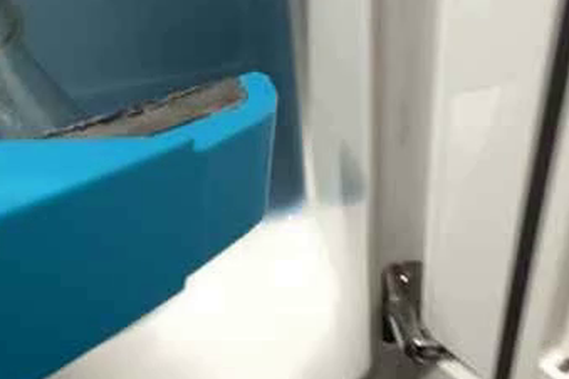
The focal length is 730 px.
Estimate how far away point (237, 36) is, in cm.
36.8
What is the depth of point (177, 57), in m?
0.367
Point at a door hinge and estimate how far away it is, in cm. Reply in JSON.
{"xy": [407, 331], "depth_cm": 20.4}
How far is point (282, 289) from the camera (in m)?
0.263
